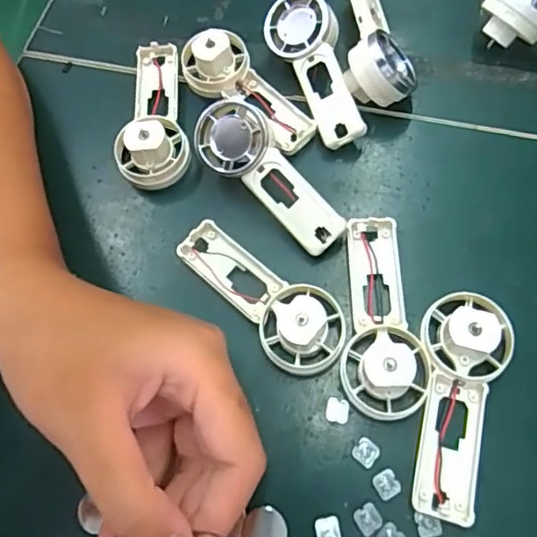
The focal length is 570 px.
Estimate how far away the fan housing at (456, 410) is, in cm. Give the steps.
Endpoints: (468, 291), (455, 525)
Physical span ≈ 10.1 cm
Span in the image = √((468 - 455)² + (525 - 291)²) = 234 px
Distance from the camera = focal length · physical span / span in the image = 570 · 10.1 / 234 = 24.6 cm
